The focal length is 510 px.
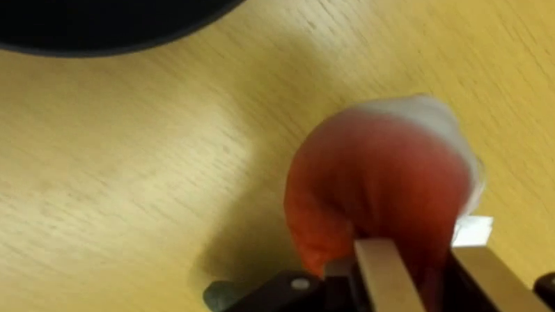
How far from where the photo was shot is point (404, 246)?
0.450 feet

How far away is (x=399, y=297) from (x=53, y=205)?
0.197 m

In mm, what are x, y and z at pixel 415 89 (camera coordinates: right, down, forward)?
(72, -34, 263)

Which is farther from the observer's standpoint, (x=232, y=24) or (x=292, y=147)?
(x=292, y=147)

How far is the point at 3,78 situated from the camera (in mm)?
225

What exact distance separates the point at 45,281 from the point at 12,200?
1.84 inches

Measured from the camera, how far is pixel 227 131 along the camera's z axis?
253 millimetres

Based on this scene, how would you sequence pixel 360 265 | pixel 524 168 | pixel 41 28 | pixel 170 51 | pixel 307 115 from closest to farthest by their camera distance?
pixel 360 265, pixel 41 28, pixel 170 51, pixel 307 115, pixel 524 168

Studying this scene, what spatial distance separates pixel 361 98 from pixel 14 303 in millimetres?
205

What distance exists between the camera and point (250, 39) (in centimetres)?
23.8

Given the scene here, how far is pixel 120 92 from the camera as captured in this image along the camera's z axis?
9.30 inches

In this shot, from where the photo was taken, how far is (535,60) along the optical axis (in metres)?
0.270

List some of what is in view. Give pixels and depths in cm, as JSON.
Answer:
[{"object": "radish", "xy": [381, 168], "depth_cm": 14.5}]

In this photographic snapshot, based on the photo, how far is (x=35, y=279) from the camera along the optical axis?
10.32 inches

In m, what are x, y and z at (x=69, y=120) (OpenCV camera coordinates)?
(-0.093, -0.016, 0.237)

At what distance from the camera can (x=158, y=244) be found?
269 mm

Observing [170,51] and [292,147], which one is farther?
[292,147]

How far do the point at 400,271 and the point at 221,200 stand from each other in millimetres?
160
